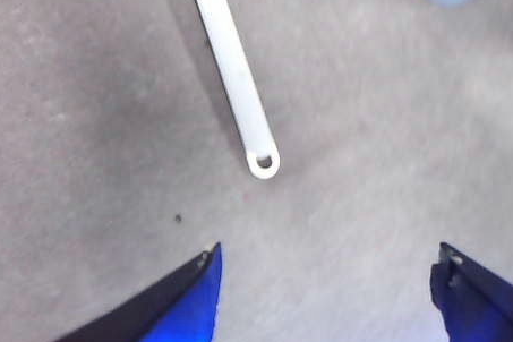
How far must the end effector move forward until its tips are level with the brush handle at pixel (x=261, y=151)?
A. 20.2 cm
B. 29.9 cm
A
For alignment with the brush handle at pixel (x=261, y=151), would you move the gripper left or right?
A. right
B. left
B
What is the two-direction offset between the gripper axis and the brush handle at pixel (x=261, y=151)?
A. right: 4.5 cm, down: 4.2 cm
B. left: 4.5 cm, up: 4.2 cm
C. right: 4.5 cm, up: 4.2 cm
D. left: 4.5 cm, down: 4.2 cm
D
